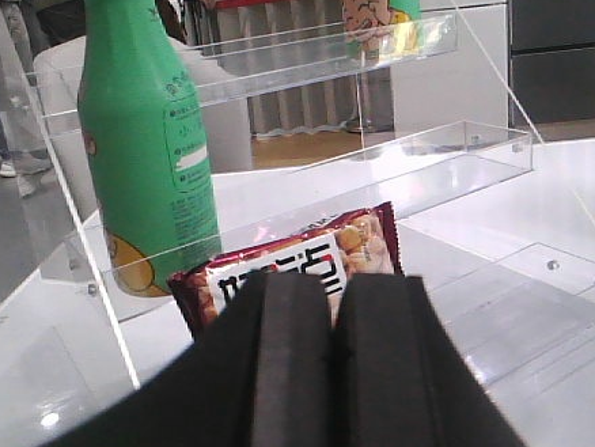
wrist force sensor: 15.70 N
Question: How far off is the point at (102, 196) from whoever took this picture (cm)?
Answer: 38.0 centimetres.

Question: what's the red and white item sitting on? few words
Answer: A clear shelf

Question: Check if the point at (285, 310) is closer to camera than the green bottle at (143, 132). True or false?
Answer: True.

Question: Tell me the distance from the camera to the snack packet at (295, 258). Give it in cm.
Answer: 37.3 centimetres.

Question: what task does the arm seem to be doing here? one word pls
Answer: Grasping

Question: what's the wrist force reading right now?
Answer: The wrist force sensor reads 15.70 N.

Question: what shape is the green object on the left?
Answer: It's a rounded cylinder that narrows toward the top, like a bottle.

